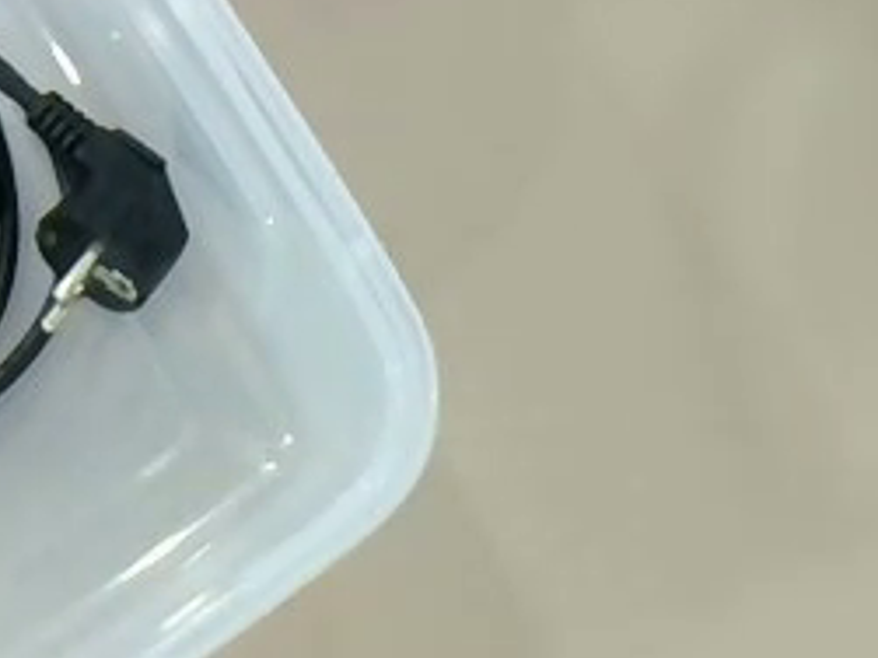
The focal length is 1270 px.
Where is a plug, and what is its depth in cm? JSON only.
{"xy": [113, 236], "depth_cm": 32.9}
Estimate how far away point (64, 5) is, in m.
0.377
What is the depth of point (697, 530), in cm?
39.6
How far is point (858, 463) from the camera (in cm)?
40.7
